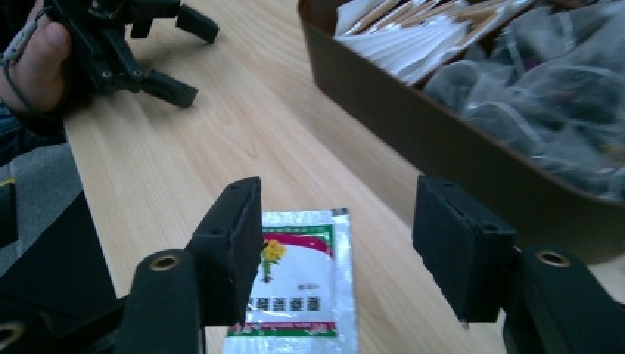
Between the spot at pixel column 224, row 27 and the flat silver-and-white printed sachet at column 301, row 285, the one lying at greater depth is the spot at pixel column 224, row 27.
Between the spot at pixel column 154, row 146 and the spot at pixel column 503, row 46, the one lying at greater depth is the spot at pixel column 154, row 146.
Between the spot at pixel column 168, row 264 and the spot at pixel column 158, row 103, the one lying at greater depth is the spot at pixel column 158, row 103.
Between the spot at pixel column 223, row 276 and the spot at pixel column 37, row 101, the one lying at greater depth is the spot at pixel column 37, row 101.
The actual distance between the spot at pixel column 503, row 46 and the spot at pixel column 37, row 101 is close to 369 mm.
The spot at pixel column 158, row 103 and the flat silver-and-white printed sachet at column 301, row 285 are 228 mm apart.
